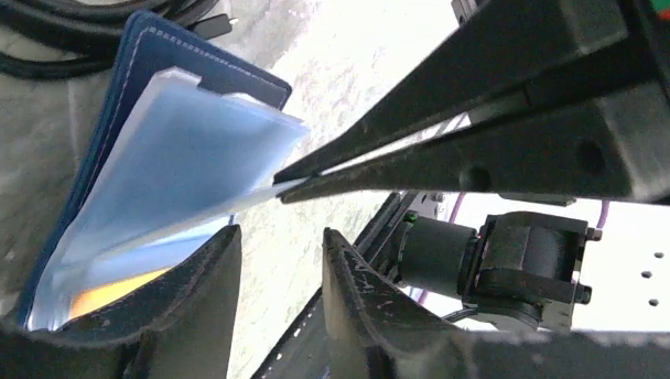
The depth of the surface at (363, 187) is 6 inches.
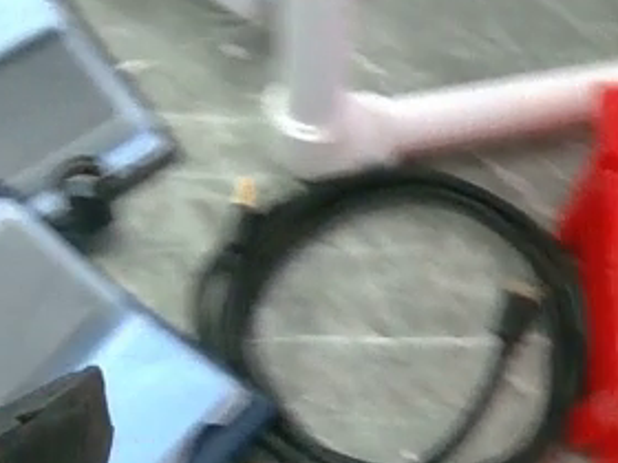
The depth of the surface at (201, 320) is 16 inches.
